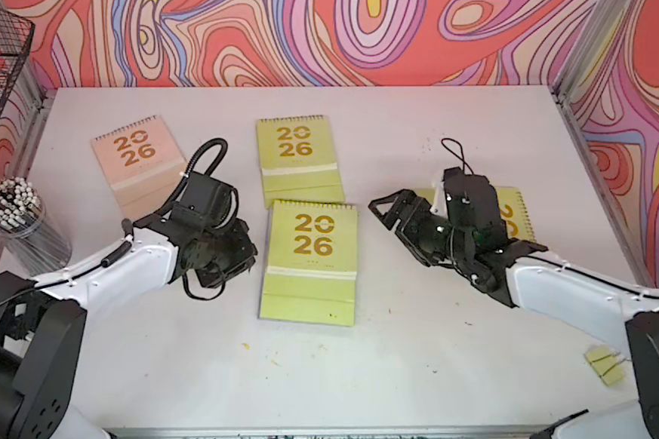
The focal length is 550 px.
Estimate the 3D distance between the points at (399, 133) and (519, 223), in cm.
28.8
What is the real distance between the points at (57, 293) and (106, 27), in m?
0.766
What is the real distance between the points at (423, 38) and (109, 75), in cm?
68.6
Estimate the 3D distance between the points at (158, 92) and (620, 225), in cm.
98.8
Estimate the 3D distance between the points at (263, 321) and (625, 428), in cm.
50.5
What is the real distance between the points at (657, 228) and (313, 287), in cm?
61.7
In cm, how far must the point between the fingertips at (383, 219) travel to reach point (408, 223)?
11.1
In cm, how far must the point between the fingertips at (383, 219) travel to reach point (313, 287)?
16.1
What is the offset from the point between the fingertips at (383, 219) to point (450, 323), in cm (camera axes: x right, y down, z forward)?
10.7, 16.9, -1.2
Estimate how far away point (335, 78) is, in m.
1.250
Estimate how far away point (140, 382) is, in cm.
85.0
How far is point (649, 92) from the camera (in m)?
0.993
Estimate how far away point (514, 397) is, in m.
0.833
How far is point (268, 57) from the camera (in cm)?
120.4
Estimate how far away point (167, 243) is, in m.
0.632
